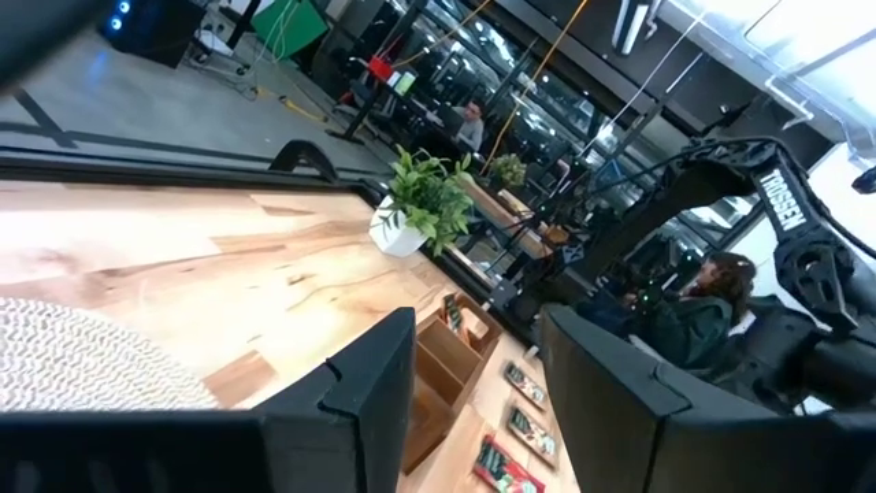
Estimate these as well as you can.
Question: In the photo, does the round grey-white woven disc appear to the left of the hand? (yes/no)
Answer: Yes.

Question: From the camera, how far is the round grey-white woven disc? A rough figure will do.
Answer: 232 millimeters.

